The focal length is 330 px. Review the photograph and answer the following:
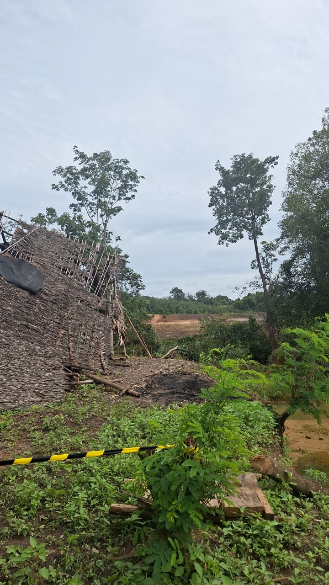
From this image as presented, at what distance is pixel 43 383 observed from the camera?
6676mm

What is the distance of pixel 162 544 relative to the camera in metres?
2.31

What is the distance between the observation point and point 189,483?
7.45 ft

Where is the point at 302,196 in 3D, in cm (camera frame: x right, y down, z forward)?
(508, -352, 1209)

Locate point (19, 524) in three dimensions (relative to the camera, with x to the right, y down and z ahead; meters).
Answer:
(-1.24, 2.00, 2.83)

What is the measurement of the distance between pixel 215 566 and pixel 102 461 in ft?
6.39

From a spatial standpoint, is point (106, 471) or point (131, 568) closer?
point (131, 568)

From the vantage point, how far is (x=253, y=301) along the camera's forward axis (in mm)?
25016

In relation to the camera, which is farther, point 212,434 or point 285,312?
point 285,312

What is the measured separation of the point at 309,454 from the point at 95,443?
348 centimetres

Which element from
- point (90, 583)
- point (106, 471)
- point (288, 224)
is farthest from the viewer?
point (288, 224)

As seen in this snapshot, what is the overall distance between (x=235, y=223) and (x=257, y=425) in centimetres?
1172

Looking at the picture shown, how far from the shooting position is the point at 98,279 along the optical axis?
12586mm

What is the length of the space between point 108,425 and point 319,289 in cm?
938

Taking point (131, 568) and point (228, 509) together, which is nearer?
point (131, 568)

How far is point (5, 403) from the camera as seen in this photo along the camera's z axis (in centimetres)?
589

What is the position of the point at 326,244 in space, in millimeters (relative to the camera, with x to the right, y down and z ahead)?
(5517, -1626, 11203)

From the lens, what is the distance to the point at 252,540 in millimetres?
2824

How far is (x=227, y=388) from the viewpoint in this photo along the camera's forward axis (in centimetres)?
261

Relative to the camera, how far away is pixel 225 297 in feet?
116

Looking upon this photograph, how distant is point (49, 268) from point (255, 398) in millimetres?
7022

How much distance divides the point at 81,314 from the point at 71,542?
7.31 m

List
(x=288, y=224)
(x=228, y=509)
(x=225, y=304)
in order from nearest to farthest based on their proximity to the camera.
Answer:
(x=228, y=509), (x=288, y=224), (x=225, y=304)
